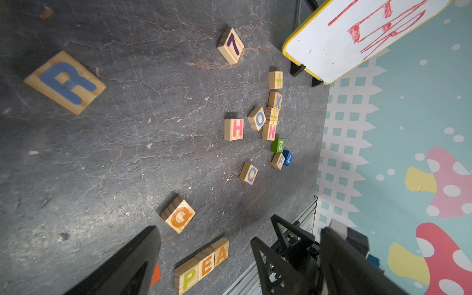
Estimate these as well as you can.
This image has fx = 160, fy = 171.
Please estimate the fingertips' distance from the block at pixel 61,79. Reply in plain English.

About 0.152 meters from the block at pixel 61,79.

